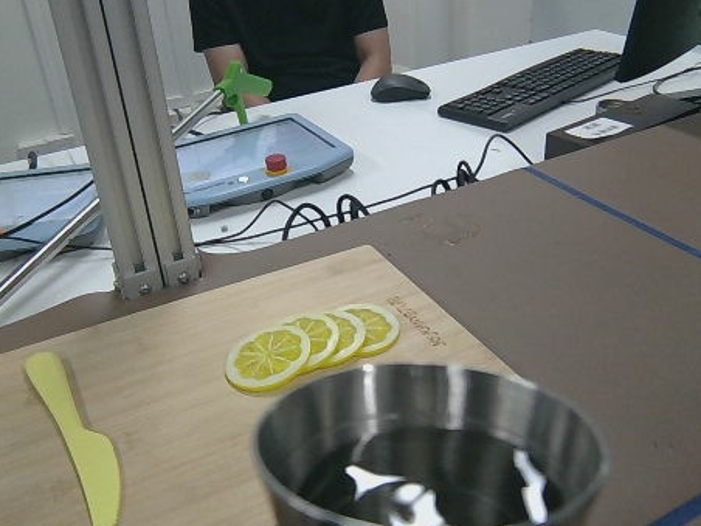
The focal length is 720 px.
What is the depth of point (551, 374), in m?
0.481
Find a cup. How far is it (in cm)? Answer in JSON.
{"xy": [433, 487], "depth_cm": 12.5}
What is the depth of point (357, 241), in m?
0.656
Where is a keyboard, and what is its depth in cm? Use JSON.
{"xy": [546, 84], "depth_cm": 127.6}
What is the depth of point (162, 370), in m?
0.483
